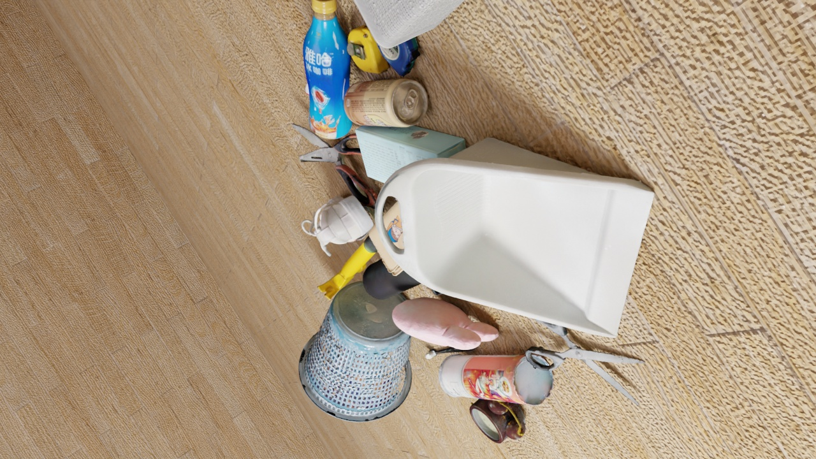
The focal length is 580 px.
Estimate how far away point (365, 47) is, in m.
0.733
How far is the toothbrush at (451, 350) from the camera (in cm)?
102.9
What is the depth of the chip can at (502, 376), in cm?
89.0
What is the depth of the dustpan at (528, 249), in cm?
64.6
